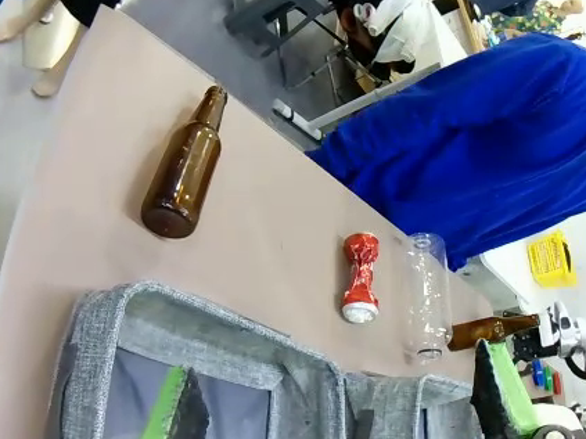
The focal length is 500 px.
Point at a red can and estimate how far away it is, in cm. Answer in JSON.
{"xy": [360, 248], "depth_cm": 72.3}
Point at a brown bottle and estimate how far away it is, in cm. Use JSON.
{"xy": [175, 197], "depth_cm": 44.3}
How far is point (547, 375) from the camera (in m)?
2.639
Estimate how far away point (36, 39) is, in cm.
132.8
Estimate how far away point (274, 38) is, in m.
2.599
